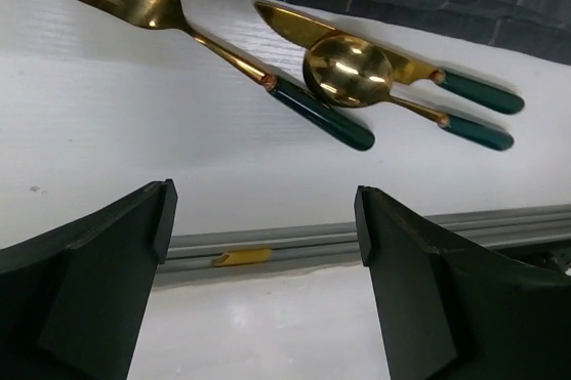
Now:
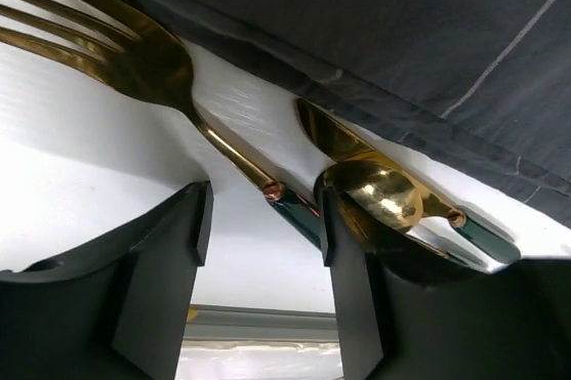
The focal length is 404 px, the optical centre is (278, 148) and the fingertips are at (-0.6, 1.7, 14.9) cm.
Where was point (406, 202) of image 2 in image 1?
[385, 73]
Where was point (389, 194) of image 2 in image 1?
[368, 70]
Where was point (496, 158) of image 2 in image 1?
out of view
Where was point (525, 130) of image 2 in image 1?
out of view
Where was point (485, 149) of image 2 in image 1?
out of view
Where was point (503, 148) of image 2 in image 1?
out of view
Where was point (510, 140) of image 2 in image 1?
out of view
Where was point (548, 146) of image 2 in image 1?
out of view
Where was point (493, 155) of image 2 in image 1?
out of view
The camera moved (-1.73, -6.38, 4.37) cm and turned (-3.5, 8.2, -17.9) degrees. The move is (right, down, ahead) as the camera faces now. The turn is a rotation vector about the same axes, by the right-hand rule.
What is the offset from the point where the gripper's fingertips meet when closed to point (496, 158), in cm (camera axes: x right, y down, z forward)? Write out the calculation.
Same point in image 1: out of view, so can't triangulate
Depth by eye ≈ 13.9 cm
Right of the camera = (x − centre x) × depth / focal length = (496 − 278) × 13.9 / 404 = 7.5 cm
Down from the camera = (y − centre y) × depth / focal length = (158 − 148) × 13.9 / 404 = 0.3 cm
Offset = (right, down, depth) − fingertips = (7.5, 0.3, 13.9) − (-0.6, 1.7, 14.9) = (8.1, -1.4, -1.0) cm
Would closing now pinch that exact spot? no
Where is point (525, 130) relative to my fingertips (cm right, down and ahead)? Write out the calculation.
Same point in image 1: out of view, so can't triangulate
Depth by eye ≈ 13.3 cm
Right of the camera = (x − centre x) × depth / focal length = (525 − 278) × 13.3 / 404 = 8.1 cm
Down from the camera = (y − centre y) × depth / focal length = (130 − 148) × 13.3 / 404 = -0.6 cm
Offset = (right, down, depth) − fingertips = (8.1, -0.6, 13.3) − (-0.6, 1.7, 14.9) = (8.7, -2.3, -1.6) cm
Would closing now pinch that exact spot? no
